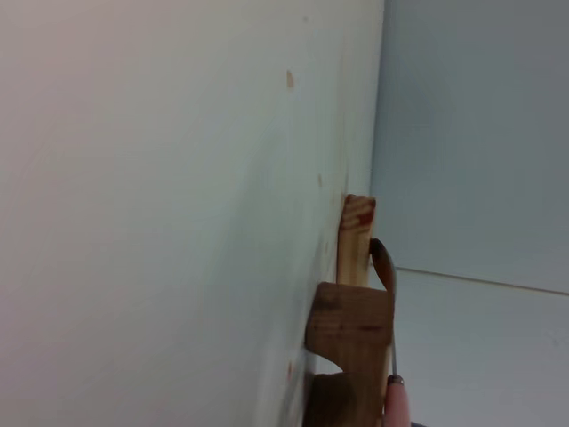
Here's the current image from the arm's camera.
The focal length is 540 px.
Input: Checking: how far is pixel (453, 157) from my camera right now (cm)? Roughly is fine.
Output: About 47 cm from the camera.
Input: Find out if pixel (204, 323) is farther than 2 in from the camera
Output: yes
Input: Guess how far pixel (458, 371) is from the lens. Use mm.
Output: It's about 669 mm away.
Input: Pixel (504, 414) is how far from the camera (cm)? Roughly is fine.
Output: Its depth is about 70 cm.
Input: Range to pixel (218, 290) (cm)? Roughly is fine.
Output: Roughly 9 cm from the viewpoint.
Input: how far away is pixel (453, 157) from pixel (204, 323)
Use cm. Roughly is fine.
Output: Somewhere around 42 cm.
